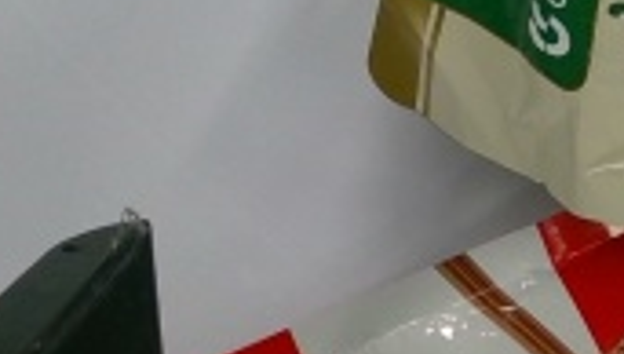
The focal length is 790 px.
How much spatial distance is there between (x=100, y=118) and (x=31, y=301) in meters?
0.129

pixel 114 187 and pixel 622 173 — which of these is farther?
pixel 114 187

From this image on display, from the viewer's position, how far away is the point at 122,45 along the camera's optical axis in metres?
0.209

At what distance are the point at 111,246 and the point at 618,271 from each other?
110 mm

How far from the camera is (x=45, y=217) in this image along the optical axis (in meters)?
0.197

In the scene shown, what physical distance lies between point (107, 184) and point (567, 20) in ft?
0.375

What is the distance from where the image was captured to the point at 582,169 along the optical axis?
154mm

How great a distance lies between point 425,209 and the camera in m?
0.185

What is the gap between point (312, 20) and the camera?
20.4 cm

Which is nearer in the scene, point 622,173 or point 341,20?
point 622,173

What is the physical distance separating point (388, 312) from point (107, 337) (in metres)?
0.095

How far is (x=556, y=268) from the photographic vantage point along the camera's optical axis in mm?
164

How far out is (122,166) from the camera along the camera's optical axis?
0.651 ft

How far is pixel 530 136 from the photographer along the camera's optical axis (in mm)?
149

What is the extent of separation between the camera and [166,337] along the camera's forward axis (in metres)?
0.183

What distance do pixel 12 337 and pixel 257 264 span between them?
115 mm

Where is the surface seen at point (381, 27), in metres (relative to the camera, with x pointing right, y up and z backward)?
(0.013, 0.027, -0.144)

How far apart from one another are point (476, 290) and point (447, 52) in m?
0.052

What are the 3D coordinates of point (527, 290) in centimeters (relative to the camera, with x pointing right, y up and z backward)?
(4.6, -2.4, -16.4)

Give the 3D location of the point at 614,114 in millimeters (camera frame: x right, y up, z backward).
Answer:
(63, 13, -161)
